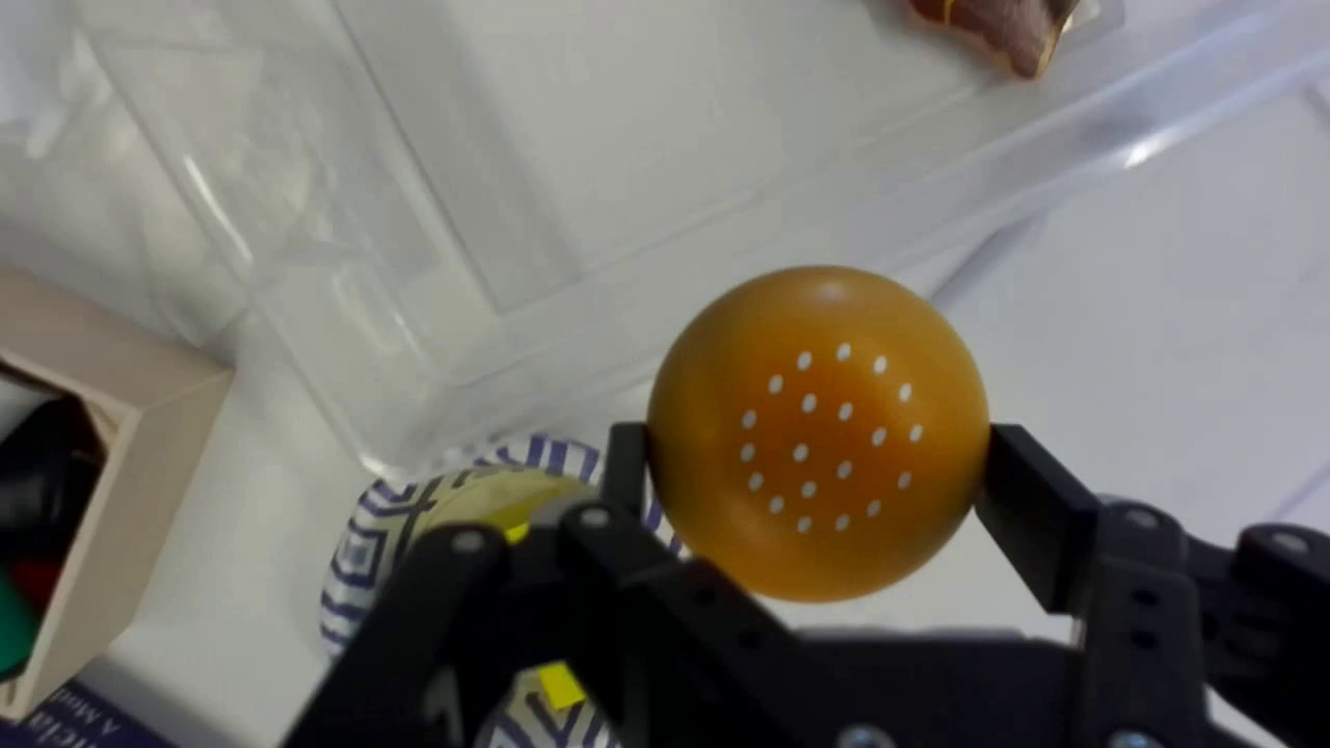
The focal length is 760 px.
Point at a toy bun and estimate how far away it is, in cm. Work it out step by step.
Pixel: (817, 436)
Opposite edges: (800, 267), (838, 600)
Apparent span = sqrt((838 - 800)^2 + (600 - 267)^2) = 335 px
Actual span ≈ 6.6 cm
Distance from the camera = focal length * actual span / apparent span = 760 * 6.6 / 335 = 15.0 cm
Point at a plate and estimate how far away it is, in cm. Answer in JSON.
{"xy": [353, 567], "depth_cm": 29.3}
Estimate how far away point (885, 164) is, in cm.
30.5
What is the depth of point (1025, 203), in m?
0.312
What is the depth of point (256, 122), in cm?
28.0
